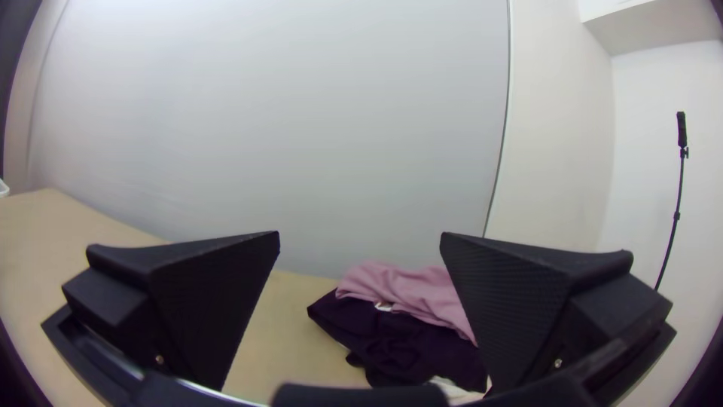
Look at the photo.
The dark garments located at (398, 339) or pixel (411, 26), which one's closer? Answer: the dark garments located at (398, 339)
